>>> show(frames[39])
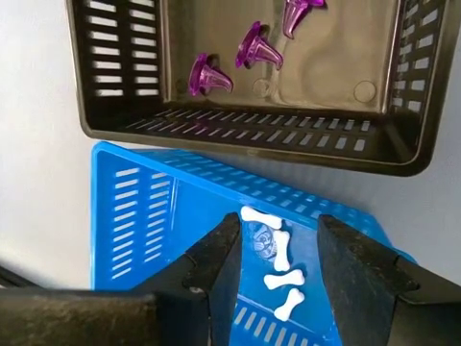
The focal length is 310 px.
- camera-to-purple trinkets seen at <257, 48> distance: 0.161 m
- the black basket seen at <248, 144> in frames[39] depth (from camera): 0.125 m
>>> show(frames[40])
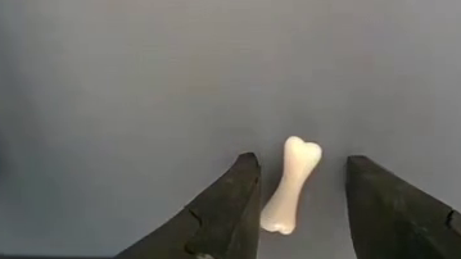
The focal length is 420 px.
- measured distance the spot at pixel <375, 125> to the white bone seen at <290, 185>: 0.027 m
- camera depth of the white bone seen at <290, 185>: 0.106 m
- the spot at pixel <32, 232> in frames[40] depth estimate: 0.122 m
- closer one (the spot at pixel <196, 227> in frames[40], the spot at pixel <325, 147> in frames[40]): The spot at pixel <196, 227> in frames[40]
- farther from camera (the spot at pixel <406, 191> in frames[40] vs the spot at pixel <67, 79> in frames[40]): The spot at pixel <67, 79> in frames[40]
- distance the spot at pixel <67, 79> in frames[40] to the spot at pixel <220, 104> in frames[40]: 0.042 m
